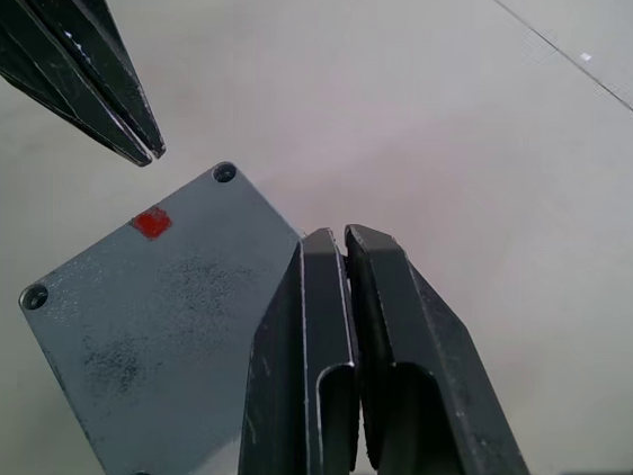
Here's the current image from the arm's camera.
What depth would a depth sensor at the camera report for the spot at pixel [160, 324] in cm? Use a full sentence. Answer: From the viewpoint of this photo, the spot at pixel [160, 324] is 12.2 centimetres away.
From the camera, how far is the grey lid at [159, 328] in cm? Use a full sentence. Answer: The depth of the grey lid at [159, 328] is 12.2 centimetres.
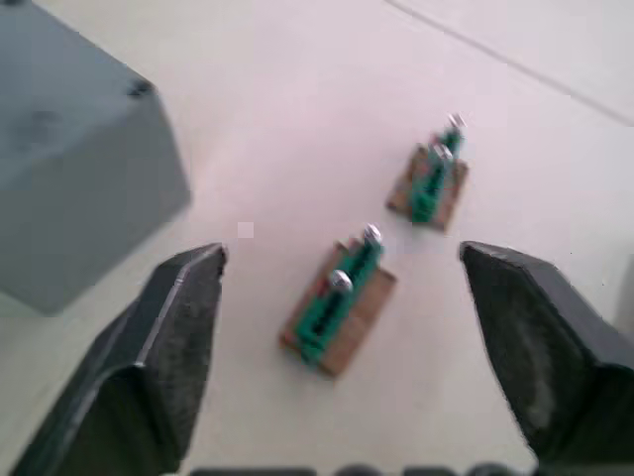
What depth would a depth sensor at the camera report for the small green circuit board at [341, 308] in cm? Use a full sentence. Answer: From the viewpoint of this photo, the small green circuit board at [341, 308] is 14.4 centimetres away.
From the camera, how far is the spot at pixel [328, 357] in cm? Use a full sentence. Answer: The depth of the spot at pixel [328, 357] is 14.1 centimetres.
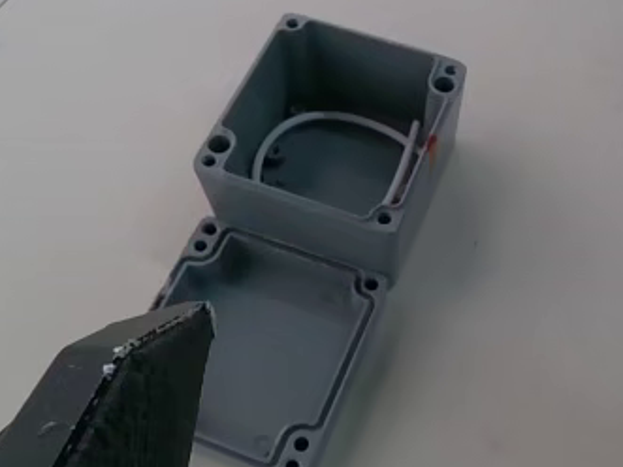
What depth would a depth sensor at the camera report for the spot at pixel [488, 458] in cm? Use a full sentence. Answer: From the viewpoint of this photo, the spot at pixel [488, 458] is 23.2 centimetres away.
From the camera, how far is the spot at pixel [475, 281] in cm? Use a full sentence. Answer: The depth of the spot at pixel [475, 281] is 27.1 centimetres.
